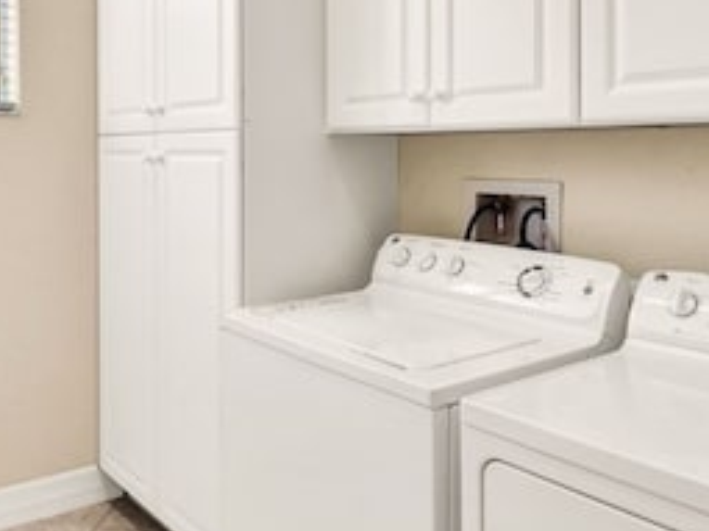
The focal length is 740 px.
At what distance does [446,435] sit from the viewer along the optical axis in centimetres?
139

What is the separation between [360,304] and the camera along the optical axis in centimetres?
206

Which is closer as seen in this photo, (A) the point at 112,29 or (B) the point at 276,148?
(B) the point at 276,148

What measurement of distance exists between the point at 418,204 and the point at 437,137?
212 millimetres

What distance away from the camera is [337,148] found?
218 centimetres

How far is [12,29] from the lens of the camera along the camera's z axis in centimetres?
234

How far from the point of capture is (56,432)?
2635mm

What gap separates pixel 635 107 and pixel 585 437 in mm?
681

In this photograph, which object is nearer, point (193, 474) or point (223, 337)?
point (223, 337)

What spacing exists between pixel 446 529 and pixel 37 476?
1.78 meters

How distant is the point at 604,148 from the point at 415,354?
74cm

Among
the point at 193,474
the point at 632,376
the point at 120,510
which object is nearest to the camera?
the point at 632,376

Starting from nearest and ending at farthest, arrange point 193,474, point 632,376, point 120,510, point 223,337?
point 632,376 → point 223,337 → point 193,474 → point 120,510

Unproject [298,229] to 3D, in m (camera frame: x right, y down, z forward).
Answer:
(-0.17, -0.11, 2.10)

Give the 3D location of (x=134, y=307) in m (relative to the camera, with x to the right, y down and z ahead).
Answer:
(-0.75, 0.14, 2.44)

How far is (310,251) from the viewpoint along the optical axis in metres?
2.14

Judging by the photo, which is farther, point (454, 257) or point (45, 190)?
point (45, 190)

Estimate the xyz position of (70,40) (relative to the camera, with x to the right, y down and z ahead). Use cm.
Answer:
(-103, -82, 248)

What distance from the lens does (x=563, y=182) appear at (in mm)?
1988

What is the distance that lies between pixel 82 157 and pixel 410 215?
3.97ft

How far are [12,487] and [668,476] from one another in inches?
86.5

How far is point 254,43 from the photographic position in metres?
1.93

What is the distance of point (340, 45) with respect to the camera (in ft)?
6.73
